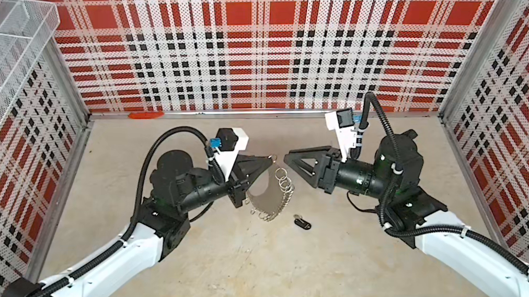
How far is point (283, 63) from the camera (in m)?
1.169
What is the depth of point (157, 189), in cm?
61.1
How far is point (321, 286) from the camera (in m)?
0.893
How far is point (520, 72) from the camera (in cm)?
94.6
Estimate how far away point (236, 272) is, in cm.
90.7
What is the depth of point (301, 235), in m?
0.975
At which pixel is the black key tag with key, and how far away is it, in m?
(299, 221), 0.990 m
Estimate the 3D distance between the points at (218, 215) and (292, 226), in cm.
19.7
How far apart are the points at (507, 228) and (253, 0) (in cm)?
89.0
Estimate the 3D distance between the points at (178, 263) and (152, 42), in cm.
61.6
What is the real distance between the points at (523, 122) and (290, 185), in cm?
63.5
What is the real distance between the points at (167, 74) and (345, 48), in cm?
54.4
